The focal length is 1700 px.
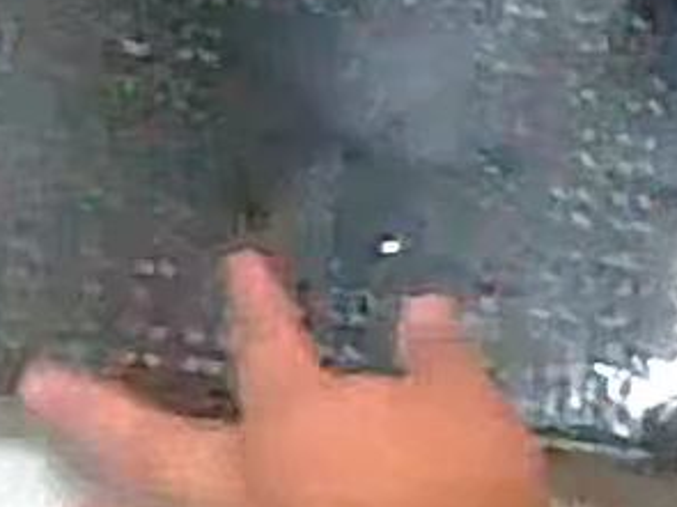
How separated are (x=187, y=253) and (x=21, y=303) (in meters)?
0.060

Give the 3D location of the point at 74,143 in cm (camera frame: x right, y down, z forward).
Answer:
(-9.7, -4.2, 66.2)

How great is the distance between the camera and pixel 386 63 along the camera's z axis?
0.658 metres

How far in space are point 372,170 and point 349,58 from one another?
4.5 cm

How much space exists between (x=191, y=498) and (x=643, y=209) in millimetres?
203

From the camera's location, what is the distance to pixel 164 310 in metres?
0.644

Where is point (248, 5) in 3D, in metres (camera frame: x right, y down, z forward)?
(-0.034, -0.095, 0.664)

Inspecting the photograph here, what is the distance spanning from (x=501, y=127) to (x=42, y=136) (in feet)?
0.560

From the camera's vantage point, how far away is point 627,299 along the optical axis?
626 mm

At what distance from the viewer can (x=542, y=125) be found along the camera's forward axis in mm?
644

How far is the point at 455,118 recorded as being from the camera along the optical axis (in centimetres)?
65.3

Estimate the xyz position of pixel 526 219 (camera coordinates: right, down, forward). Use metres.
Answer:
(0.070, -0.013, 0.639)

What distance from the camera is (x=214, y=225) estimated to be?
2.142 ft

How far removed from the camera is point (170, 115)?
0.663 meters

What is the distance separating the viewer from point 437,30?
656 mm

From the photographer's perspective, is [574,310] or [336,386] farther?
[574,310]

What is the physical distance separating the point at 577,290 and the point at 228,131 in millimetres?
145

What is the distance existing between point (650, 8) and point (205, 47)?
17.1 cm

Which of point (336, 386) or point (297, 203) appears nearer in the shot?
point (336, 386)

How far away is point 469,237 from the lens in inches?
25.25
